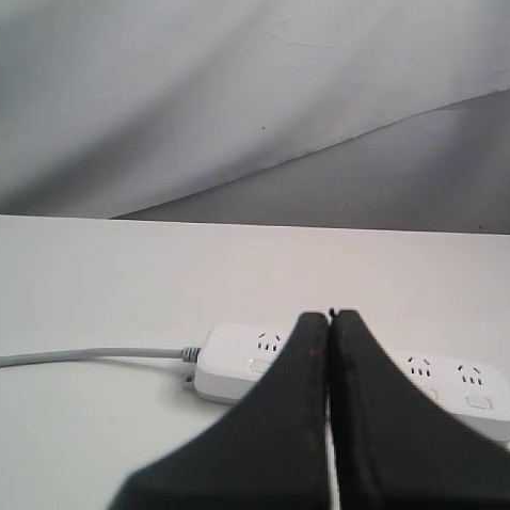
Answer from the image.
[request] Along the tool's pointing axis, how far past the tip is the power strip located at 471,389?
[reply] 238mm
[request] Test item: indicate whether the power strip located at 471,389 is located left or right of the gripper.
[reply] right
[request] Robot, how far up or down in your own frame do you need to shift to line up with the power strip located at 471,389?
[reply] down: 187mm
